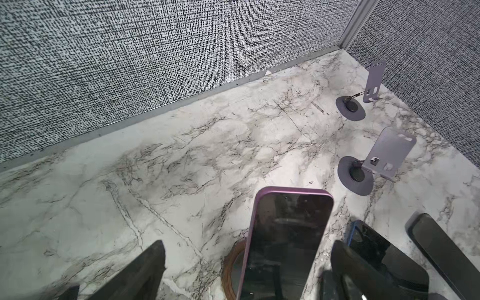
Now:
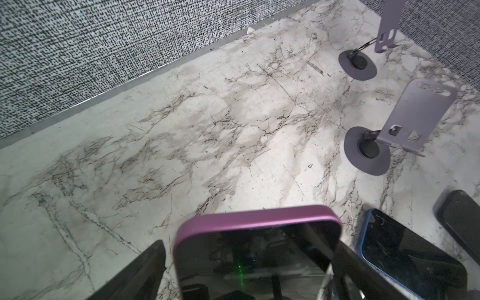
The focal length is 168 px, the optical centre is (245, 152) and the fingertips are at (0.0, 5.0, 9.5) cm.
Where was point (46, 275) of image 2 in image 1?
[110, 243]
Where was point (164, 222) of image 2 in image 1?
[199, 213]
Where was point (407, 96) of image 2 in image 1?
[383, 138]
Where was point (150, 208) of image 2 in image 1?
[188, 201]
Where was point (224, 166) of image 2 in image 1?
[245, 175]
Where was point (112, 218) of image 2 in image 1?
[160, 206]
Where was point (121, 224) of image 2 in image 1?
[167, 210]
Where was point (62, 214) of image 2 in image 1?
[123, 198]
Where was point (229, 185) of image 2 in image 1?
[249, 190]
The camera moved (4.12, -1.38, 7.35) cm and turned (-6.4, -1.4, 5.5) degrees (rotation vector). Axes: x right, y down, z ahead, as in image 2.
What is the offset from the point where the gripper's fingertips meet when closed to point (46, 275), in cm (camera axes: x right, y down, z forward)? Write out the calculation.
In image 1: (110, 243)
Lens distortion: small
Without the rotation = (110, 243) rotated by (6.4, 1.4, -5.5) degrees = (131, 230)
Parallax in x = 131 - 46 = 85 px
Pixels from centre = 131 - 245 = -114 px
Depth = (focal length * move right - pixels from centre * move ahead) / parallax = (168 * 4.12 - (-114) * 7.35) / 85 = (692.16 - (-837.9)) / 85 = 1530.06 / 85 = 18.0 cm
Right of the camera ~ -21.4 cm
Down from the camera ~ 12.4 cm
Offset = (right, down, depth) - fingertips = (-21.4, 12.4, 18.0) - (0.0, 5.0, 9.5) = (-21.4, 7.4, 8.5) cm
Between the fingers? no
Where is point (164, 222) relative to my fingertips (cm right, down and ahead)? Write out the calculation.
In image 1: (199, 213)
Lens distortion: small
Without the rotation = (199, 213) rotated by (6.4, 1.4, -5.5) degrees = (210, 196)
Parallax in x = 210 - 164 = 46 px
Pixels from centre = 210 - 245 = -35 px
Depth = (focal length * move right - pixels from centre * move ahead) / parallax = (168 * 4.12 - (-35) * 7.35) / 46 = (692.16 - (-257.25)) / 46 = 949.41 / 46 = 20.6 cm
Right of the camera ~ -9.9 cm
Down from the camera ~ 8.0 cm
Offset = (right, down, depth) - fingertips = (-9.9, 8.0, 20.6) - (0.0, 5.0, 9.5) = (-9.9, 3.0, 11.1) cm
Between the fingers? no
